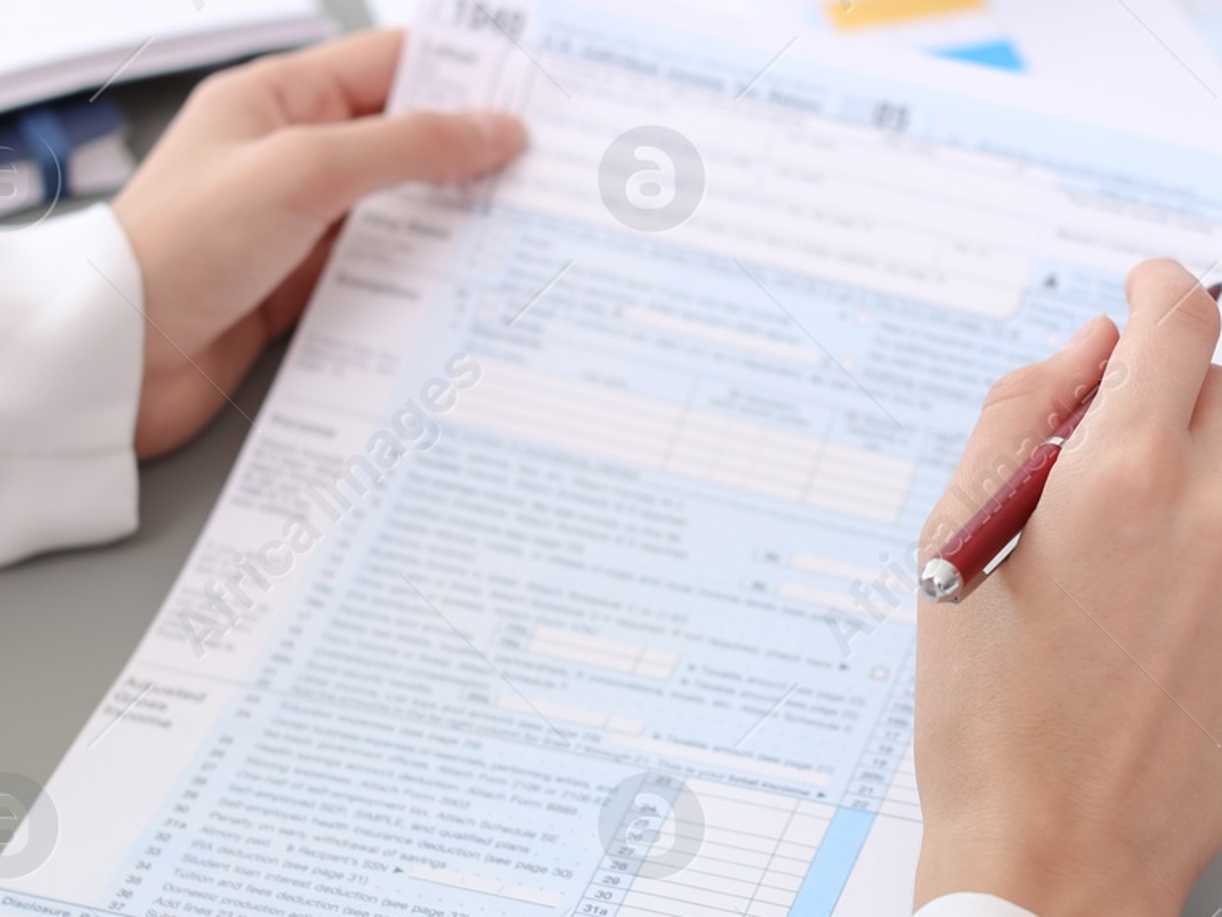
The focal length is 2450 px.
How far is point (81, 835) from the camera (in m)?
0.543
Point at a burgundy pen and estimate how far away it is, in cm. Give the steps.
Location: (1006, 508)
Edge pixels: (928, 599), (1205, 283)
Span in pixels = √((1205 - 928)² + (599 - 283)²) = 420 px
Actual span ≈ 9.1 cm
Distance = focal length × actual span / span in pixels = 2450 × 9.1 / 420 = 53.1 cm
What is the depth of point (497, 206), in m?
0.651
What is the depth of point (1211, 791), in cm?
53.2
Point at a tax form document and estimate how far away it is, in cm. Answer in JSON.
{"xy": [595, 550], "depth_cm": 59.0}
